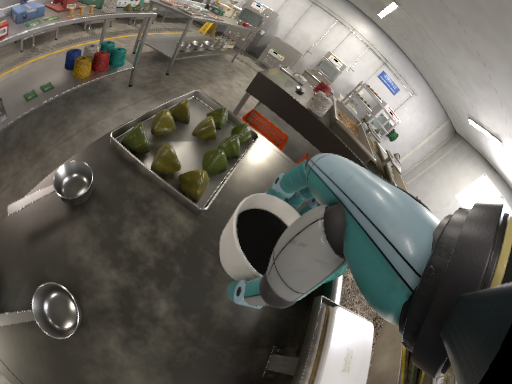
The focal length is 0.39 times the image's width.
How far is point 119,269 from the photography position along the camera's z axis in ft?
0.92

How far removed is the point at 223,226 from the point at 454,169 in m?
5.98

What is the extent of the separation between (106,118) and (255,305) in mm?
1828

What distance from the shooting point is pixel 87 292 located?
0.22 meters

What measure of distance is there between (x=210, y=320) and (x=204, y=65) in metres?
3.41

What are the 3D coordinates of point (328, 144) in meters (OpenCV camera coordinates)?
(0.577, -0.378, 1.485)

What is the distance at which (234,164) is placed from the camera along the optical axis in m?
0.59

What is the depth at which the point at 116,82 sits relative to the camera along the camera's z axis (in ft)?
4.95

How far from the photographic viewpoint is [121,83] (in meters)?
1.54

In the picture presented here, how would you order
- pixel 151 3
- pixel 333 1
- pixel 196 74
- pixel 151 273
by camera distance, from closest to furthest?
pixel 151 273 < pixel 151 3 < pixel 196 74 < pixel 333 1

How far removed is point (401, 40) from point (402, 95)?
158.5 centimetres

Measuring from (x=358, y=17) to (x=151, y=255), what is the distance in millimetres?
5879

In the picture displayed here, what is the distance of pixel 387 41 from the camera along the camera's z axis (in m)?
3.19

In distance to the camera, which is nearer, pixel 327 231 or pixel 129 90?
pixel 327 231

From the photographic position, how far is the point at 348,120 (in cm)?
205.2

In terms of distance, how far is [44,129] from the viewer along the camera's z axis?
85.3 cm

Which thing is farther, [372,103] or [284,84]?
[372,103]

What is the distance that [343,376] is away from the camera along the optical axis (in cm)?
20.4

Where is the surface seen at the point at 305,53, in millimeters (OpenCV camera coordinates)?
(1173, -3283, 3834)

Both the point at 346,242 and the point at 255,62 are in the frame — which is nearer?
the point at 346,242

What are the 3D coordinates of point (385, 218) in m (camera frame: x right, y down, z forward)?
(0.046, 0.009, 0.060)

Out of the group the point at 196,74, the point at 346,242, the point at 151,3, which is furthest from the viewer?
the point at 196,74

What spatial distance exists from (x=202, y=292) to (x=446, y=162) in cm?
637.9
